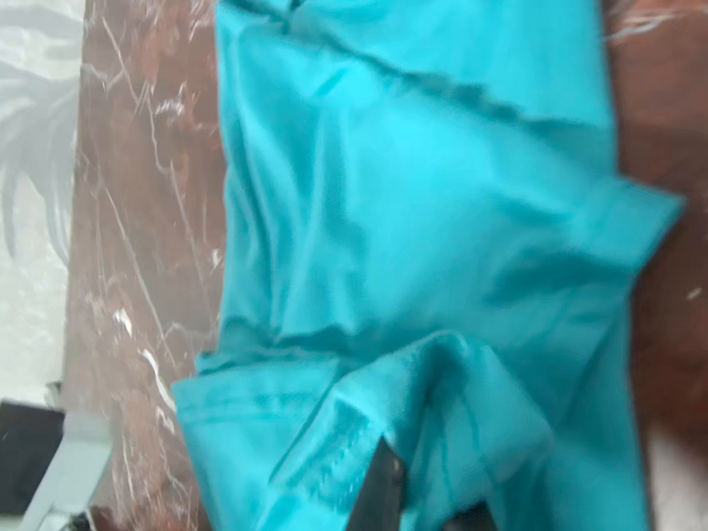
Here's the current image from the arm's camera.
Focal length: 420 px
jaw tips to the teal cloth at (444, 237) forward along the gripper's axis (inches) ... 2.0
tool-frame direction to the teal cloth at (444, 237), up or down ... up
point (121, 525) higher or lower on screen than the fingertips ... lower
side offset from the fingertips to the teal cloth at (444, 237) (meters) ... 0.010 to the right
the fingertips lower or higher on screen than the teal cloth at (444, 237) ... lower
